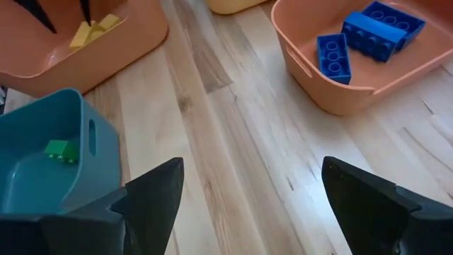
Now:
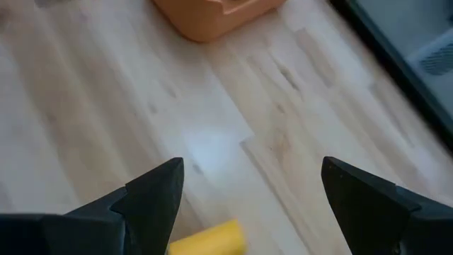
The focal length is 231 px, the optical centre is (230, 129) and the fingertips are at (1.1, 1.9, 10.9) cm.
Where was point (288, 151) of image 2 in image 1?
out of view
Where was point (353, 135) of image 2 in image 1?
out of view
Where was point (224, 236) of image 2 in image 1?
out of view
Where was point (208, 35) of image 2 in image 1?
[351, 111]
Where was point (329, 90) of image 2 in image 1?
out of view
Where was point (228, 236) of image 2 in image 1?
out of view
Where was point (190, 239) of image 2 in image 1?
out of view
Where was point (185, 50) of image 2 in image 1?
[323, 122]
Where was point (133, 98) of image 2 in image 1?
[273, 172]
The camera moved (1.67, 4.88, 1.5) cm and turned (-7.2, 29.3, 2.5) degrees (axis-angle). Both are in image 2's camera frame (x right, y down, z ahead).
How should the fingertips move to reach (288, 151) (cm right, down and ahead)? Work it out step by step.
Same point in image 1: out of view, so can't triangulate
Estimated depth: about 26.0 cm
Right of the camera = (x - centre x) * depth / focal length = (288 - 230) * 26.0 / 231 = 6.5 cm
Down from the camera = (y - centre y) * depth / focal length = (151 - 129) * 26.0 / 231 = 2.5 cm
Offset = (right, down, depth) - fingertips = (6.5, 2.5, 26.0) - (1.1, 1.9, 10.9) = (5.4, 0.6, 15.1) cm
Between the fingers? no
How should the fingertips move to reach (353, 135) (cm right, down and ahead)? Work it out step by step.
Same point in image 1: out of view, so can't triangulate
Estimated depth: about 28.6 cm
Right of the camera: about 15.4 cm
Down from the camera: about 0.8 cm
Offset = (right, down, depth) - fingertips = (15.4, 0.8, 28.6) - (1.1, 1.9, 10.9) = (14.3, -1.1, 17.7) cm
Between the fingers? no
